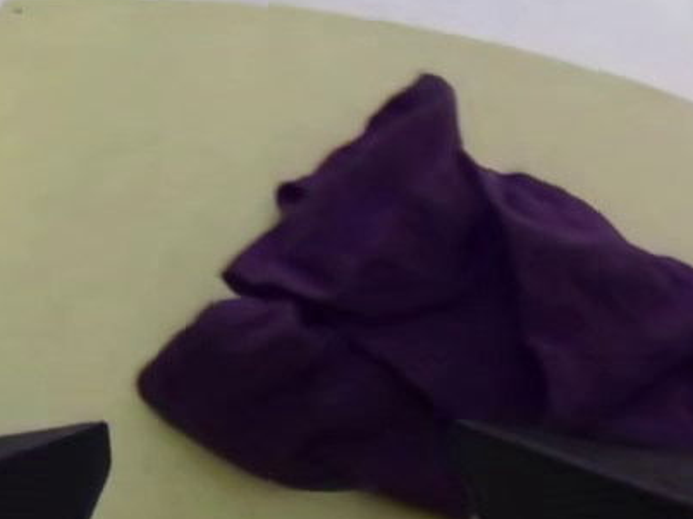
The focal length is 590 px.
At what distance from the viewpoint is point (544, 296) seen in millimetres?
206

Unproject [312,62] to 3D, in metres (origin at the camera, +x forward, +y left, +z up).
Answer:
(0.420, 0.023, 0.145)

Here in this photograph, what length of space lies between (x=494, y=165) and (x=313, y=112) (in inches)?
4.83

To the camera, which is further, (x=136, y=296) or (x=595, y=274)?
(x=136, y=296)

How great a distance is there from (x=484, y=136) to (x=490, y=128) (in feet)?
0.05

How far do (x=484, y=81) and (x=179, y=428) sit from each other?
1.165 feet

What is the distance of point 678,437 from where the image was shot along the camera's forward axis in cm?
21.3

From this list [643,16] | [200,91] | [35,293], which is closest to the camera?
[35,293]

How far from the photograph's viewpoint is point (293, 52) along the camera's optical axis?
42.6cm

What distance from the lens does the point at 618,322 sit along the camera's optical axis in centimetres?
21.2

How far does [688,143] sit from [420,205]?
388 mm

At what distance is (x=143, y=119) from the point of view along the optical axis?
0.35 metres

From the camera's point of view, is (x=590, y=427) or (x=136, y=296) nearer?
(x=590, y=427)

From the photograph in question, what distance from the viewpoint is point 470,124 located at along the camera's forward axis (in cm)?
40.3

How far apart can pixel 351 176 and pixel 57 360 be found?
0.15 meters

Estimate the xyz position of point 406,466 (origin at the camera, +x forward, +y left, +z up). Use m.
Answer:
(0.209, -0.023, -0.076)

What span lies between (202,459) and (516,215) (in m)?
0.15

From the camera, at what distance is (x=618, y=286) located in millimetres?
215

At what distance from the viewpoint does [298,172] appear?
0.34 m

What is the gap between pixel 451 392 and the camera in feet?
0.65

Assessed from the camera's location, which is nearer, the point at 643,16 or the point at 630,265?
the point at 630,265

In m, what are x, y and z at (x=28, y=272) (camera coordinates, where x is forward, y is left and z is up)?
(0.262, 0.156, -0.005)

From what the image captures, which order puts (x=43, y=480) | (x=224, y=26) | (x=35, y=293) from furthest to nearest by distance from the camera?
(x=224, y=26) > (x=35, y=293) > (x=43, y=480)
